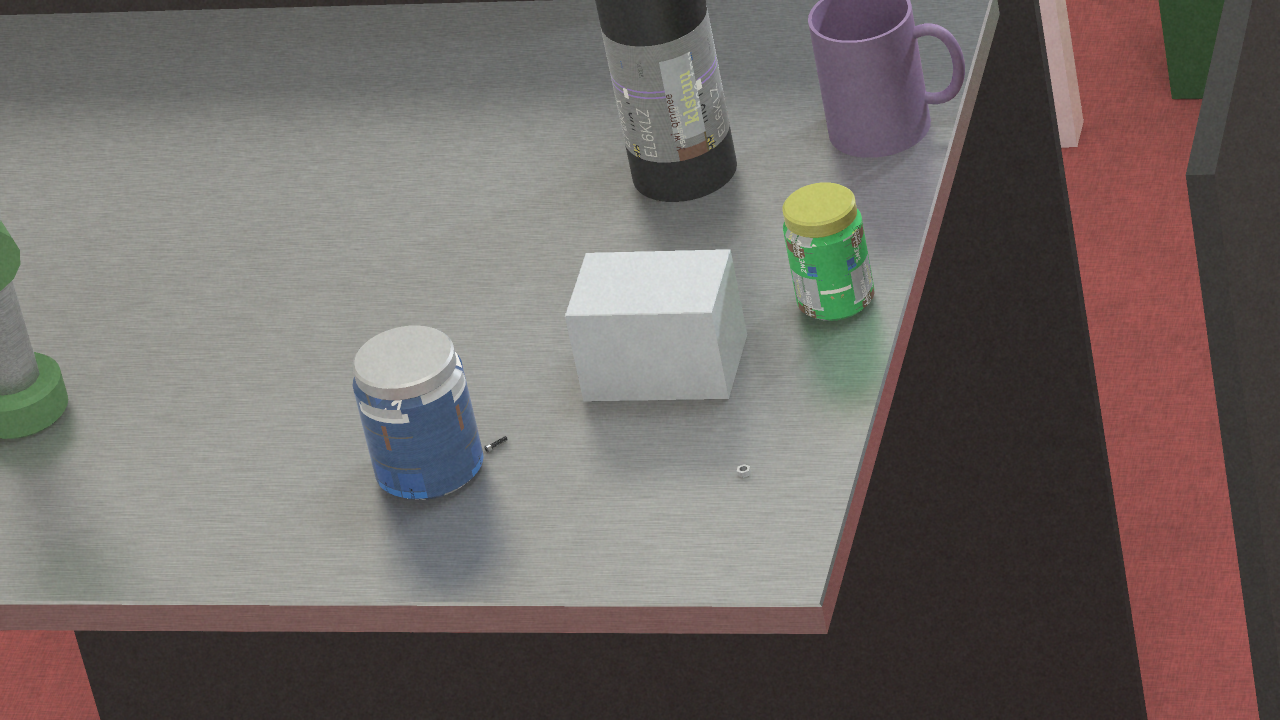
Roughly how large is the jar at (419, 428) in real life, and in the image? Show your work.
True size ~ 13.4 cm
Opposite edges: (396, 328), (436, 497)
Size in pixels = sqrt((436 - 396)**2 + (497 - 328)**2) = 174 px
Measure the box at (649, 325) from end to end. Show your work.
True size ~ 14.6 cm
Opposite edges: (567, 328), (744, 323)
Size in pixels = sqrt((744 - 567)**2 + (328 - 323)**2) = 177 px
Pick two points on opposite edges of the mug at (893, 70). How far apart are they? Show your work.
True size ~ 12.0 cm
Opposite edges: (819, 84), (963, 58)
Size in pixels = sqrt((963 - 819)**2 + (84 - 58)**2) = 146 px
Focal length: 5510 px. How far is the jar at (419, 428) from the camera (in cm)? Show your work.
Distance from the camera = focal length * true size / size in pixels = 5510 * 13.4 / 174 = 424.3 cm
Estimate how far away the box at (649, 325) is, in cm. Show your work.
Distance from the camera = focal length * true size / size in pixels = 5510 * 14.6 / 177 = 454.5 cm
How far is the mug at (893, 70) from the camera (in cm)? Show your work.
Distance from the camera = focal length * true size / size in pixels = 5510 * 12.0 / 146 = 452.9 cm
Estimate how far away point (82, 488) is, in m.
4.36
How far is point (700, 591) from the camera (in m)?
4.12
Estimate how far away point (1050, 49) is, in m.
6.08
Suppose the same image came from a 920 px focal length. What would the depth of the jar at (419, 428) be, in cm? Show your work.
Distance from the camera = focal length * true size / size in pixels = 920 * 13.4 / 174 = 70.9 cm
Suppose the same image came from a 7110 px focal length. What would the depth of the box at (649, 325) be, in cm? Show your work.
Distance from the camera = focal length * true size / size in pixels = 7110 * 14.6 / 177 = 586.5 cm
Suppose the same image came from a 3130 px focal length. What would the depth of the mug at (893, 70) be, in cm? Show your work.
Distance from the camera = focal length * true size / size in pixels = 3130 * 12.0 / 146 = 257.3 cm
